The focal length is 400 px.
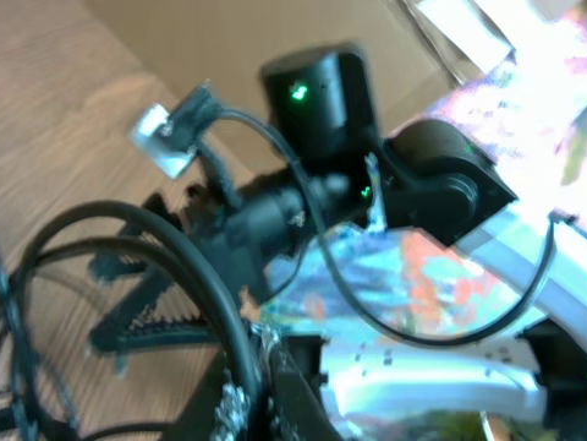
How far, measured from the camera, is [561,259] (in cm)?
30.0

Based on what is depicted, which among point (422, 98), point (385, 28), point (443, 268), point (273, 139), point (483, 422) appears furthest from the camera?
point (483, 422)

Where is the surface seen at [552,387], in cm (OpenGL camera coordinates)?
(22.0, -14.3, -35.5)

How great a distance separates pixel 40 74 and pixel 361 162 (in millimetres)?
526

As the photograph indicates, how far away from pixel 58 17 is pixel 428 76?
0.673 metres

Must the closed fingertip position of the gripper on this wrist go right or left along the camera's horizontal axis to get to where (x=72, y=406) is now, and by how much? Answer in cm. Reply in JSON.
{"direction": "left", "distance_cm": 20.4}

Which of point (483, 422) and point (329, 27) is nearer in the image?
point (329, 27)

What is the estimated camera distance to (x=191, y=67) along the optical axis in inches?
31.13

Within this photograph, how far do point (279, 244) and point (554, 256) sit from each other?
0.653 feet

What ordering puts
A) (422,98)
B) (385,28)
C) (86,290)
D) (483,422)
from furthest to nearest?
(483,422) > (422,98) > (385,28) > (86,290)

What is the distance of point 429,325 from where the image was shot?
1166mm

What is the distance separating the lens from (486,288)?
42.30 inches

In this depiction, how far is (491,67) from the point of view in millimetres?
754

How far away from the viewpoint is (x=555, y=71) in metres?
0.765

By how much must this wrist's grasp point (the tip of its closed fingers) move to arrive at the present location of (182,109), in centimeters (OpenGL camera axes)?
(-5.5, 9.7, -12.7)

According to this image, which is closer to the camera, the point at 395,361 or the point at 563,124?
the point at 395,361

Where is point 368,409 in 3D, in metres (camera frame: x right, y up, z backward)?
(0.074, -0.188, -0.400)

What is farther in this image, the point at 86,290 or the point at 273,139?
the point at 86,290

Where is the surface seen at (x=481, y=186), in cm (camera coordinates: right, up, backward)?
(11.9, 2.2, -26.3)

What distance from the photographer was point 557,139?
0.839 metres

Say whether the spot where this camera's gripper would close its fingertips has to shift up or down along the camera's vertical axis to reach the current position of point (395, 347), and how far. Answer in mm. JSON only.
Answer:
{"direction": "down", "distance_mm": 95}

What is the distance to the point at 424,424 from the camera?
1.421 m

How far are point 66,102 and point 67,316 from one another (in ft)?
1.096

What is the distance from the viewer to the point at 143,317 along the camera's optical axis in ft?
0.675

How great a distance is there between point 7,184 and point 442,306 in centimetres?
104.8

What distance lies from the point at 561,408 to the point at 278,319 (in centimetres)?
91.7

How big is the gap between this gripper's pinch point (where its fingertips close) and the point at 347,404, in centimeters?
34.2
